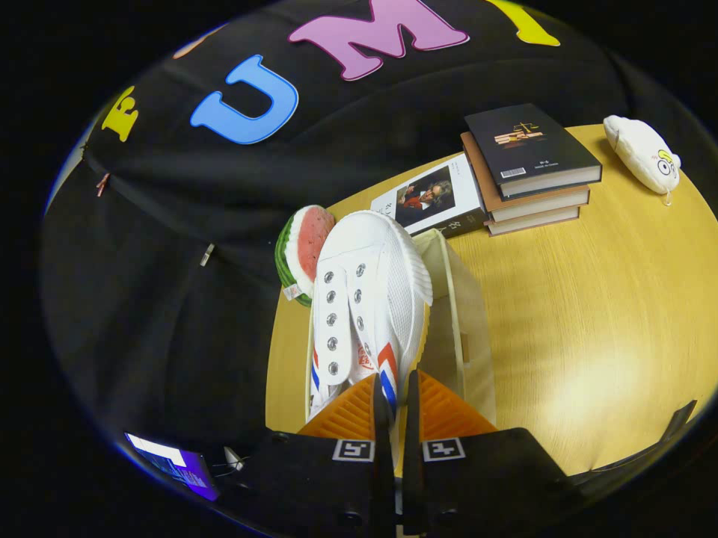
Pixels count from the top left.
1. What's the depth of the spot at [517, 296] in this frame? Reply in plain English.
It's 0.313 m away.
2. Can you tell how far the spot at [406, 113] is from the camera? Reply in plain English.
Estimated at 0.540 m.
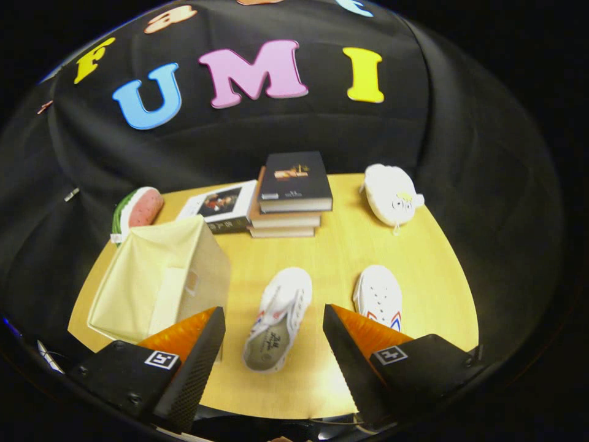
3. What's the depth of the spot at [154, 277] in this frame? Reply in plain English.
It's 0.389 m away.
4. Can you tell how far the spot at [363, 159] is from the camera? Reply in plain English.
Estimated at 0.834 m.
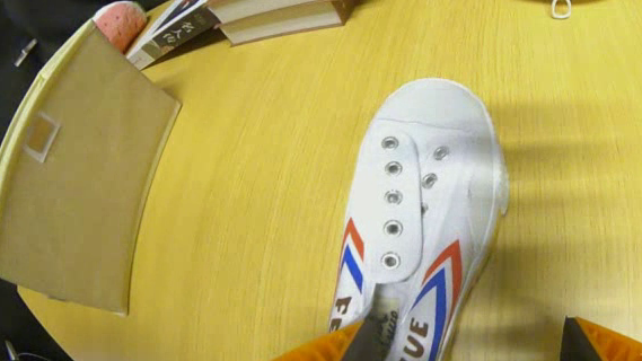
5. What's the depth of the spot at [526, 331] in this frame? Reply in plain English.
It's 0.169 m away.
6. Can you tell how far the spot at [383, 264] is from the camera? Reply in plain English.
Estimated at 0.173 m.
